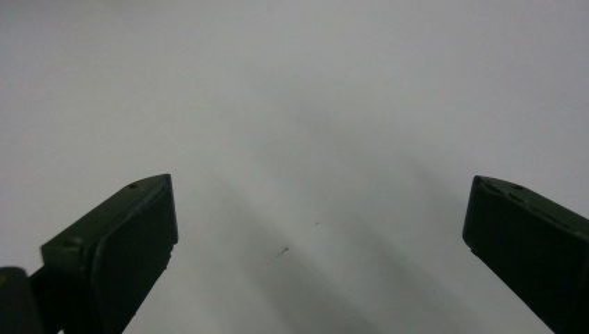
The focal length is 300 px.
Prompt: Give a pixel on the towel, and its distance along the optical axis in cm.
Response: Towel not visible

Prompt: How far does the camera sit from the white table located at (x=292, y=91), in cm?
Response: 16.3 cm

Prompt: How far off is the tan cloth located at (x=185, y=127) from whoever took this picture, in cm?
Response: Tan cloth not visible

